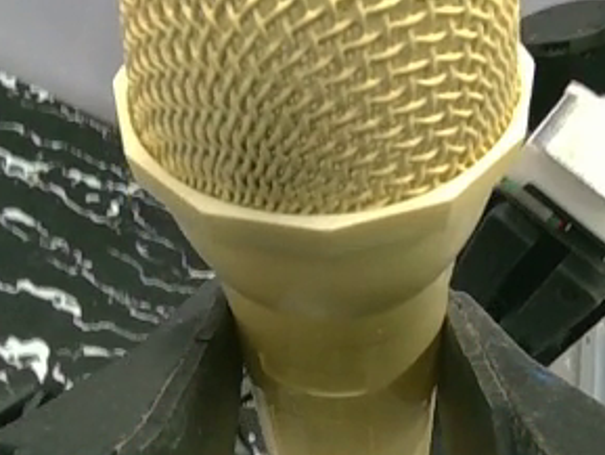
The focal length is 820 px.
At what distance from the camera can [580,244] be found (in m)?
0.324

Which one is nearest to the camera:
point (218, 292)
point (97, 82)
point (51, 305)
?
point (218, 292)

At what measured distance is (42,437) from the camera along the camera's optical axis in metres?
0.080

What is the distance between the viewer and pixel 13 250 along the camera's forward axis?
65.5 centimetres

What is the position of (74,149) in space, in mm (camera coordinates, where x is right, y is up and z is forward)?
(-204, 70, 748)

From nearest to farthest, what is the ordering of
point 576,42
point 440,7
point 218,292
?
1. point 440,7
2. point 218,292
3. point 576,42

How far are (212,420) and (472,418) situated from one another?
3.3cm

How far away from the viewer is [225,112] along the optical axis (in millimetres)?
78

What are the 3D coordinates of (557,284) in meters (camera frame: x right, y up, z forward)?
(0.102, -0.022, 0.321)

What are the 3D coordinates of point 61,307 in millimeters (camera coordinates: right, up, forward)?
(-181, -60, 633)

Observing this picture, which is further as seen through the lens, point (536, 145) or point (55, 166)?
point (55, 166)

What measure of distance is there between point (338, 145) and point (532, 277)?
279 mm

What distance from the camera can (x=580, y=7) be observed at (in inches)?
15.04

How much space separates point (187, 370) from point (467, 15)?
0.054 m

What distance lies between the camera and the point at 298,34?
0.239ft

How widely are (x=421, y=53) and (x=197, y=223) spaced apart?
30mm

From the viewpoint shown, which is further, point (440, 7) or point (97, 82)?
point (97, 82)

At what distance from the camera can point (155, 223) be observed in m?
0.721

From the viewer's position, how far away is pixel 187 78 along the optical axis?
0.256 feet

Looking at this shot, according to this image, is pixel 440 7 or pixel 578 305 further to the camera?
pixel 578 305

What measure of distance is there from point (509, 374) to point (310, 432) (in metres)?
0.048

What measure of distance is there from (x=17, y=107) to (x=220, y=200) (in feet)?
2.395

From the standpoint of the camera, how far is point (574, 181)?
12.17 inches
